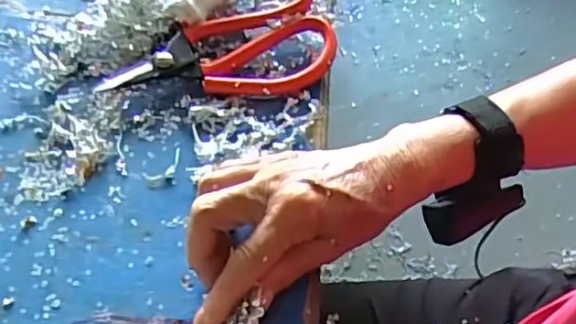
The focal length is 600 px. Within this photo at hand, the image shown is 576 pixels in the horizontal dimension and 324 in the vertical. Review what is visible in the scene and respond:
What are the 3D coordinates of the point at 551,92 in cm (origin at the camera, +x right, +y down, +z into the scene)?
(17.3, -4.5, 37.6)

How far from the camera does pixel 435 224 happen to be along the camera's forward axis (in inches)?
15.40

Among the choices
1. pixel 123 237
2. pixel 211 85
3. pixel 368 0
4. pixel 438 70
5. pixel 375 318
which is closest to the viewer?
pixel 123 237

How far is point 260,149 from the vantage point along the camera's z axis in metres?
0.41

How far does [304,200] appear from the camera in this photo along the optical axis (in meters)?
0.32

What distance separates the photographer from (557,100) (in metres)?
0.37

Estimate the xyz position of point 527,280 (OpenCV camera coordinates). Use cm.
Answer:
(20.2, 10.0, 49.2)

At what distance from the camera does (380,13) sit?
1520 mm

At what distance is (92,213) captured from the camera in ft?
1.28

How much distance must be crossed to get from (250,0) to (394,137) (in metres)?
0.20

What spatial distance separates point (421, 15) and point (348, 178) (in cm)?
127.3

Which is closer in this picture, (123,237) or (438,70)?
(123,237)

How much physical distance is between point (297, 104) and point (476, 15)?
119.5 centimetres

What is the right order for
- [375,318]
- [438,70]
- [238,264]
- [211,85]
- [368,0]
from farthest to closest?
[368,0]
[438,70]
[375,318]
[211,85]
[238,264]

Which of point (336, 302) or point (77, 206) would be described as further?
point (336, 302)

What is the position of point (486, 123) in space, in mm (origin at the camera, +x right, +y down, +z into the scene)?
(122, -24, 355)

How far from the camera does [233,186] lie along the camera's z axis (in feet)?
1.10

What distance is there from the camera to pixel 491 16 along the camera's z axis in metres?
1.46

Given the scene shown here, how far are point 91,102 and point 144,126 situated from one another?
0.05m

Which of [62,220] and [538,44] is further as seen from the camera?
[538,44]

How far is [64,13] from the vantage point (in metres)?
0.51

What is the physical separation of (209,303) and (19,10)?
329mm

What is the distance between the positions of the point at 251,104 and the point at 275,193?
11.7 cm
